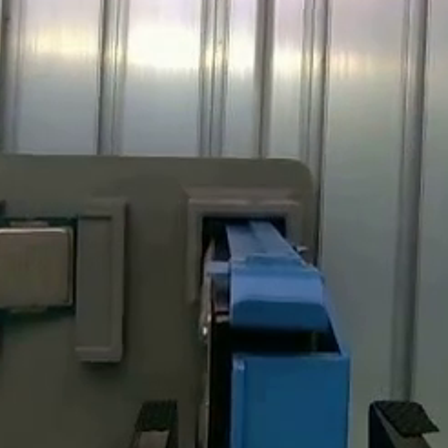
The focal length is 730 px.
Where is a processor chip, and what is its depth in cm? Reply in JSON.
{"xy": [28, 266], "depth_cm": 26.6}
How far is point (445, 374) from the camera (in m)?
0.29
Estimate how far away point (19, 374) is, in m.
0.27
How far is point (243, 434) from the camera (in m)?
0.12
